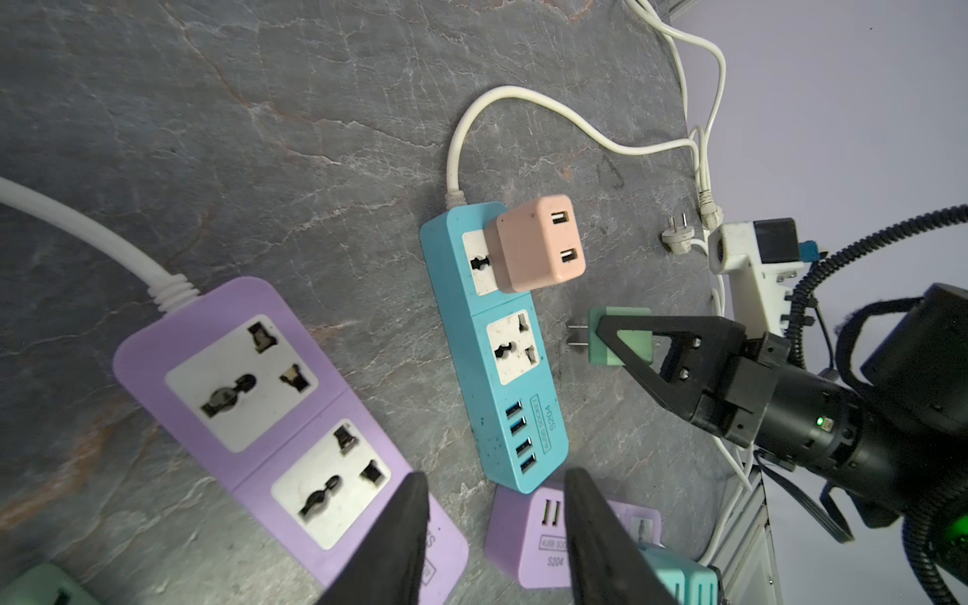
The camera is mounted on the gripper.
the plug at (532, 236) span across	4.8 centimetres
